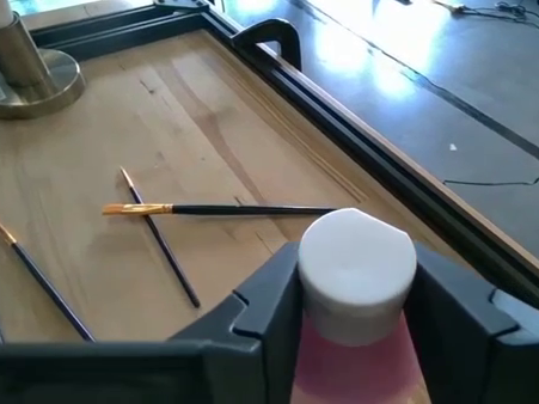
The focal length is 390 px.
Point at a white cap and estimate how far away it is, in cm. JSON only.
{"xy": [355, 250], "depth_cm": 8.7}
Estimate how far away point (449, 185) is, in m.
1.512
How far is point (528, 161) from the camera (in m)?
1.612
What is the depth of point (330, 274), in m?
0.083
